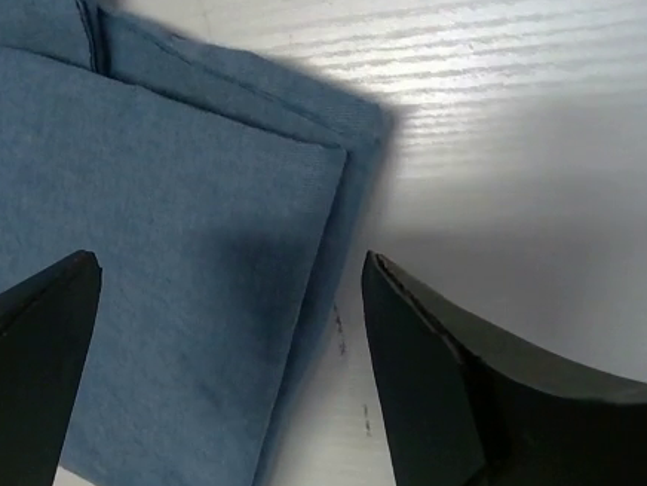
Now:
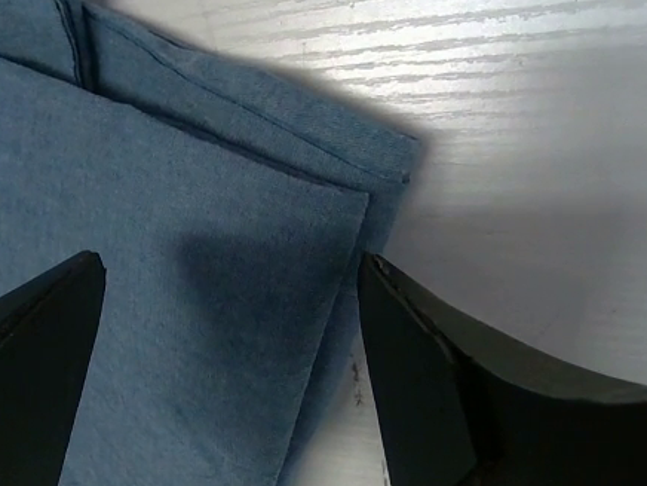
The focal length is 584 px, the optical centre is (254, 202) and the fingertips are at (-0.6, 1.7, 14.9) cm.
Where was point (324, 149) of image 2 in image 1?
[308, 117]
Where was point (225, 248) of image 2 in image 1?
[225, 204]
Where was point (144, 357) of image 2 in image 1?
[152, 312]
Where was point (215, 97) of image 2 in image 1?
[215, 78]
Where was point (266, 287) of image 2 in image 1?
[260, 235]
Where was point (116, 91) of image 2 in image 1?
[128, 78]
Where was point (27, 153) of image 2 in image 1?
[48, 133]
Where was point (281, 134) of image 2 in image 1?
[272, 107]
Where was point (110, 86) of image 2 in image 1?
[122, 75]
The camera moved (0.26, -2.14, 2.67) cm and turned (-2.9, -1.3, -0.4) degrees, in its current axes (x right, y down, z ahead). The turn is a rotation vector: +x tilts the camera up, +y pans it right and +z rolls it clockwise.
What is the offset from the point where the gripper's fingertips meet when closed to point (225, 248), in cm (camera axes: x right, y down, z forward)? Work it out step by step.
Same point in image 1: (225, 204)
Lens distortion: small
With the camera's turn undone = (225, 204) rotated by (2.9, 1.3, 0.4) degrees = (238, 174)
Parallax in y = 174 - 248 = -74 px
Pixels from centre = 174 - 202 = -28 px
Depth = (focal length · move down - pixels from centre · move ahead) / parallax = (584 · (-2.14) - (-28) · 2.67) / (-74) = (-1249.76 - (-74.76)) / (-74) = -1175 / (-74) = 15.9 cm
Right of the camera = (x - centre x) · depth / focal length = (225 - 254) · 15.9 / 584 = -0.8 cm
Down from the camera = (y - centre y) · depth / focal length = (248 - 202) · 15.9 / 584 = 1.3 cm
Offset = (right, down, depth) - fingertips = (-0.8, 1.3, 15.9) - (-0.6, 1.7, 14.9) = (-0.2, -0.4, 1.0) cm
Between the fingers? maybe
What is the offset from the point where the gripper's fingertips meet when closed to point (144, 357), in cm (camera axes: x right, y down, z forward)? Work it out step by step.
Same point in image 1: (152, 312)
Lens distortion: small
With the camera's turn undone = (152, 312) rotated by (2.9, 1.3, 0.4) degrees = (166, 281)
Parallax in y = 281 - 357 = -76 px
Pixels from centre = 281 - 202 = 79 px
Depth = (focal length · move down - pixels from centre · move ahead) / parallax = (584 · (-2.14) - 79 · 2.67) / (-76) = (-1249.76 - 210.93) / (-76) = -1460.69 / (-76) = 19.2 cm
Right of the camera = (x - centre x) · depth / focal length = (144 - 254) · 19.2 / 584 = -3.6 cm
Down from the camera = (y - centre y) · depth / focal length = (357 - 202) · 19.2 / 584 = 5.1 cm
Offset = (right, down, depth) - fingertips = (-3.6, 5.1, 19.2) - (-0.6, 1.7, 14.9) = (-3.0, 3.4, 4.3) cm
Between the fingers? no
